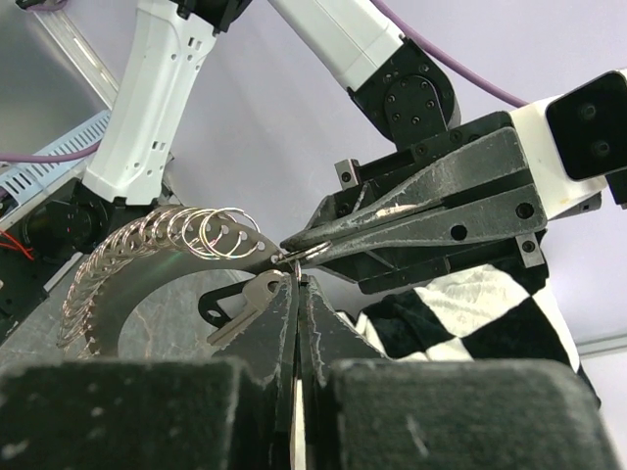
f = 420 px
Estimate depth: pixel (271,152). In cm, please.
73.7 cm
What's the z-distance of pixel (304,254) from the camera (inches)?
6.5 in
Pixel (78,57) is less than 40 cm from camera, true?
no
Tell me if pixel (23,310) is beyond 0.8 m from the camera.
no
